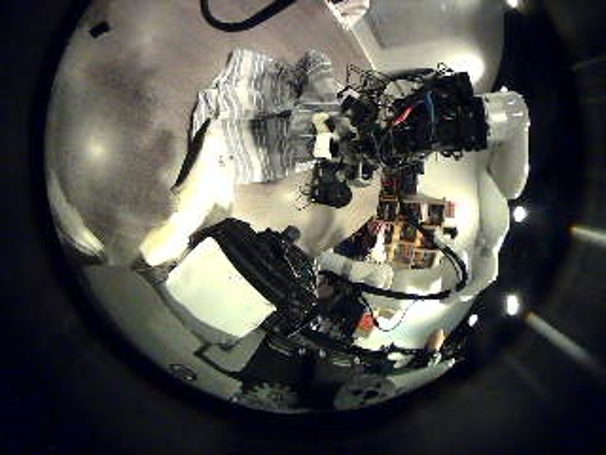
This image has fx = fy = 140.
So how far away from us is pixel 252,127 in this picture?
a: 0.131 m
b: 0.064 m
c: 0.547 m
d: 0.268 m
d
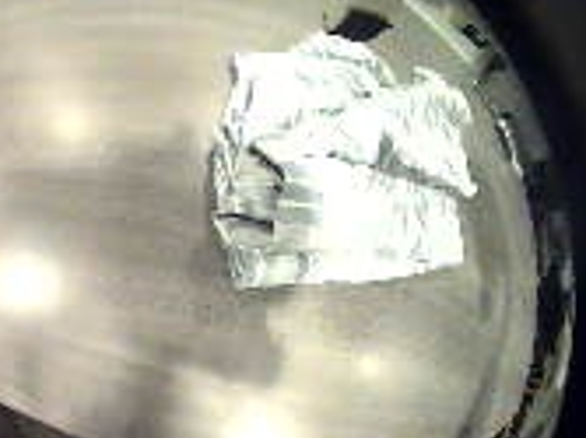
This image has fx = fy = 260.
So how far away from us is pixel 100,208 in this picture?
a: 0.075 m
b: 0.209 m
c: 0.125 m
b
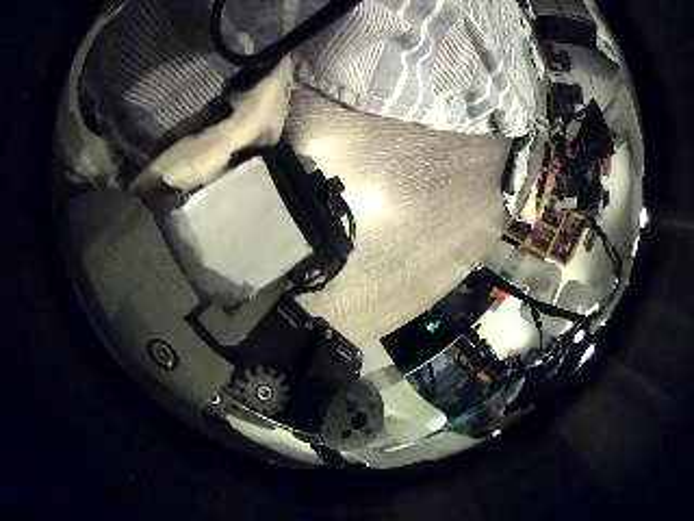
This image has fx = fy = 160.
So how far away from us is pixel 426,140 in this picture?
a: 0.097 m
b: 0.167 m
a
